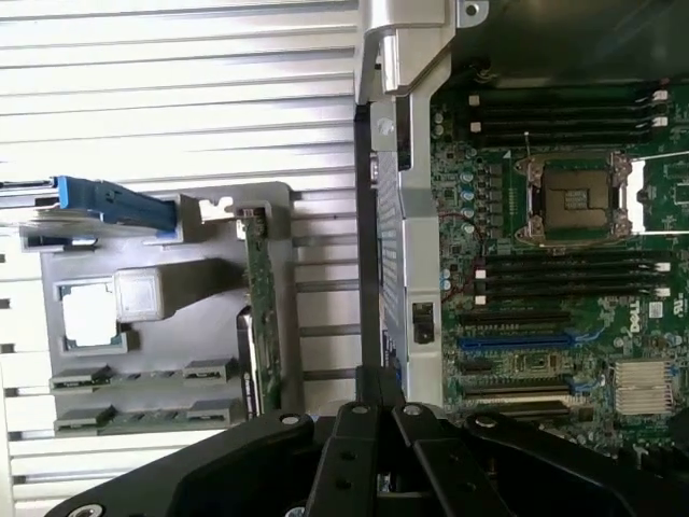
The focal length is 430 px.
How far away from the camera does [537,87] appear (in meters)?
0.35

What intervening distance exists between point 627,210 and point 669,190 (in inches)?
1.74

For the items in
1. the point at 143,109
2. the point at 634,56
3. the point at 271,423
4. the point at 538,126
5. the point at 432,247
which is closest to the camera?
the point at 271,423

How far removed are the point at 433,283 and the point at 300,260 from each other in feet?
0.63

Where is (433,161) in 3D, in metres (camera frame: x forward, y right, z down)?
(0.351, 0.074, -0.085)

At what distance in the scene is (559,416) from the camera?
35.5 cm

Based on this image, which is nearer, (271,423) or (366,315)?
(271,423)

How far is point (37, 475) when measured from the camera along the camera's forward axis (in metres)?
0.38

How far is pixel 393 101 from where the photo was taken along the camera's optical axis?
0.702 feet

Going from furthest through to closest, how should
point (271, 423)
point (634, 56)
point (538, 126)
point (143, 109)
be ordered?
1. point (143, 109)
2. point (538, 126)
3. point (634, 56)
4. point (271, 423)

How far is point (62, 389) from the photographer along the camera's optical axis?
34.3 centimetres

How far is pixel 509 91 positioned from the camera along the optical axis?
346mm

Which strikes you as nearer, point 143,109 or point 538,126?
point 538,126

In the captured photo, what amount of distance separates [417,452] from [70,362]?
37.9 cm

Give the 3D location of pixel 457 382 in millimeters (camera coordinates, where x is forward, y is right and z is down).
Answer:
(360, 97, 102)

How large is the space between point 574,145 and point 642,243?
0.10 meters

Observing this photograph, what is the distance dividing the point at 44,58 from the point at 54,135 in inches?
2.65

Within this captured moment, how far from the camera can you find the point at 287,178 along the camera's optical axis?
37.3cm

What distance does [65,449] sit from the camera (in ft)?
1.24

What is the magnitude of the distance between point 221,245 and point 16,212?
0.16 metres

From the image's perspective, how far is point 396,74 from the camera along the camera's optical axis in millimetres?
204

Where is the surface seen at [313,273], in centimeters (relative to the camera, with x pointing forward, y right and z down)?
(37.8, -2.6, 0.8)
